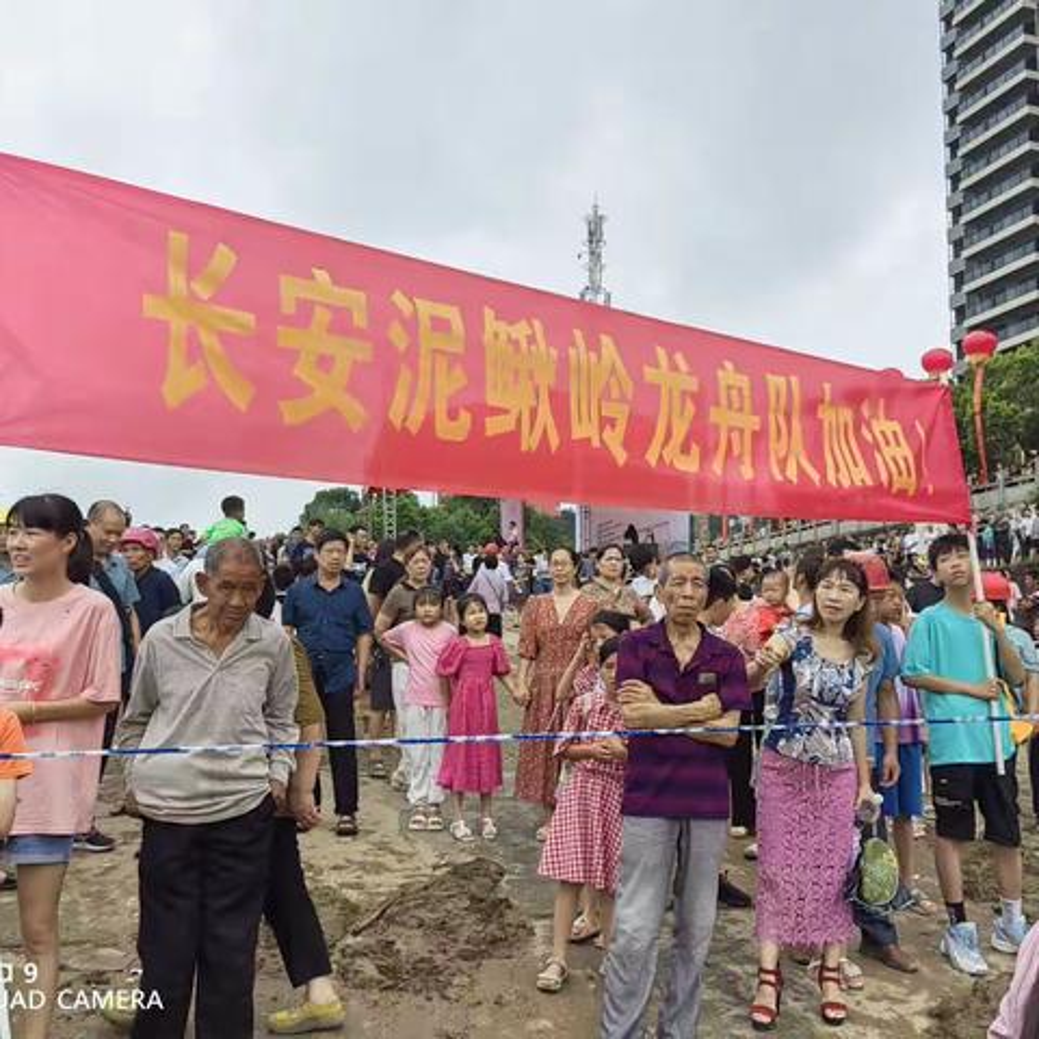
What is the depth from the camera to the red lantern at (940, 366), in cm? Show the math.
Edge pixels: (920, 363), (955, 363)
Actual size across the view ≈ 18.7 cm
Size in the image = 955 − 920 = 35 px
Focal length ≈ 900 px
Distance = focal length × actual size ÷ size in the image = 900 × 18.7 ÷ 35 = 480.9 cm
